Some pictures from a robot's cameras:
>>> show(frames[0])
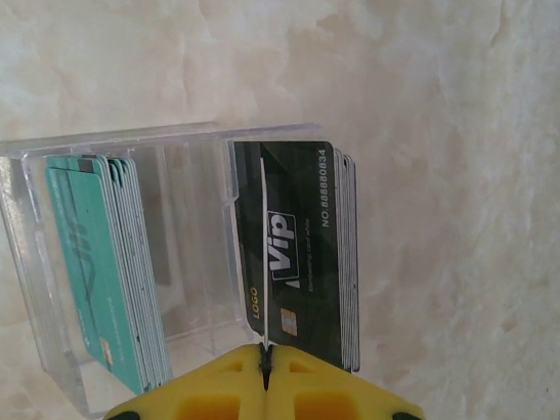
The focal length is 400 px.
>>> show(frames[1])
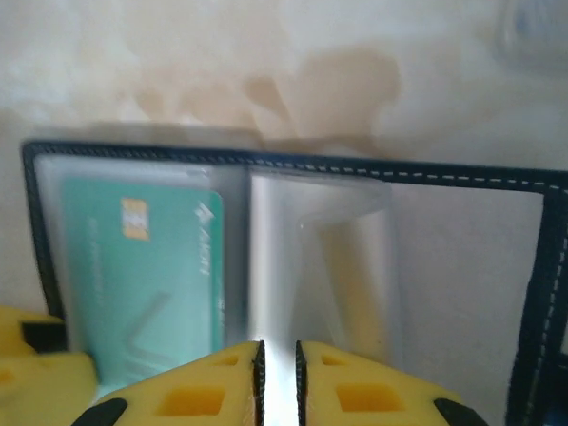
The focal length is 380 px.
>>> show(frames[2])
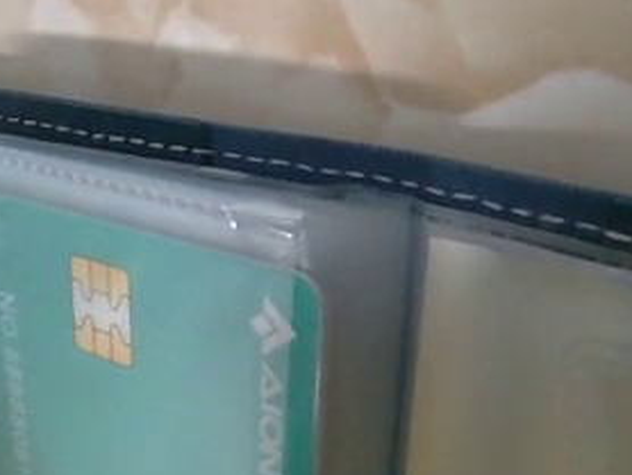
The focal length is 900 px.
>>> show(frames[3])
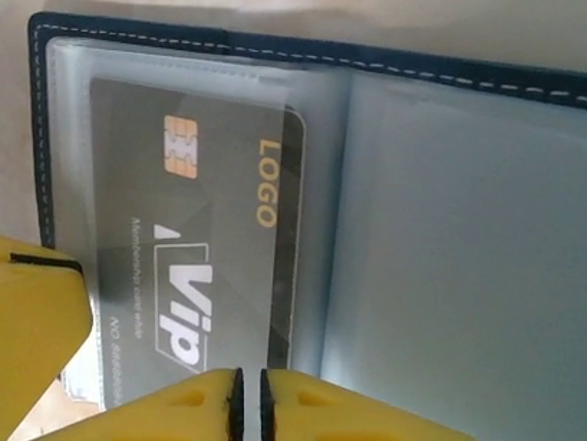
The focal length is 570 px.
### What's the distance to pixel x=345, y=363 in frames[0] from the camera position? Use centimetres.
Its depth is about 15.1 centimetres.

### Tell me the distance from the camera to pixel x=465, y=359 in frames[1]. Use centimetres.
Close to 9.3 centimetres.

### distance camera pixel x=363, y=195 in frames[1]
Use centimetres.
Close to 9.1 centimetres.

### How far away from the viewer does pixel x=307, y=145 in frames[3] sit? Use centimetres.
Depth: 8.9 centimetres.

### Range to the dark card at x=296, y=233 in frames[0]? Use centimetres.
Its depth is about 14.9 centimetres.

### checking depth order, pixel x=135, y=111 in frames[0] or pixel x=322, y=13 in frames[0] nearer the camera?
Pixel x=135, y=111 in frames[0] sits closer.

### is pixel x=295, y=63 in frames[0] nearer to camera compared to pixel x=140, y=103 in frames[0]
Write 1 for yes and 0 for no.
0

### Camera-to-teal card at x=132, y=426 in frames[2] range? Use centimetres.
Somewhere near 9.6 centimetres.

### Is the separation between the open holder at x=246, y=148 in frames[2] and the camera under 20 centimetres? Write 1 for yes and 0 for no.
1

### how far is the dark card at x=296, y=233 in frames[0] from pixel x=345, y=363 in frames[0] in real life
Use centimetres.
Just about 5.2 centimetres.

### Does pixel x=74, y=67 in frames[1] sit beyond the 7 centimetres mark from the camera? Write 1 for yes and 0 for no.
1

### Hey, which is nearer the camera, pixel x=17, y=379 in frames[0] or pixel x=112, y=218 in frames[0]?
It looks like pixel x=112, y=218 in frames[0] is nearer.

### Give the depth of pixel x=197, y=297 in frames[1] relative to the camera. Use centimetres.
About 9.8 centimetres from the camera.

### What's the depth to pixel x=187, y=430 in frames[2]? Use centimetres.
9.1 centimetres, roughly.

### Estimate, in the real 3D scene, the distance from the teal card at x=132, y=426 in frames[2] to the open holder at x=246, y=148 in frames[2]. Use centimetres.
~3.3 centimetres

